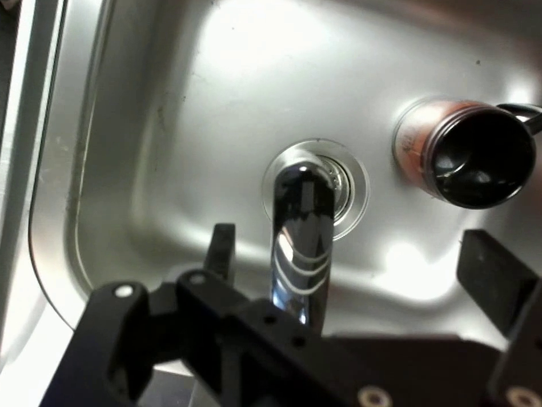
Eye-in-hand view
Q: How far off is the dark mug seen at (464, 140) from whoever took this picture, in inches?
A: 16.6 in
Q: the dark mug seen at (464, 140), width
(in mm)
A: 126 mm
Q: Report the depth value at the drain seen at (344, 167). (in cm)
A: 45.9 cm
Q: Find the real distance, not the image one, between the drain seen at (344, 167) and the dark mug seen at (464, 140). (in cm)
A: 12.1 cm
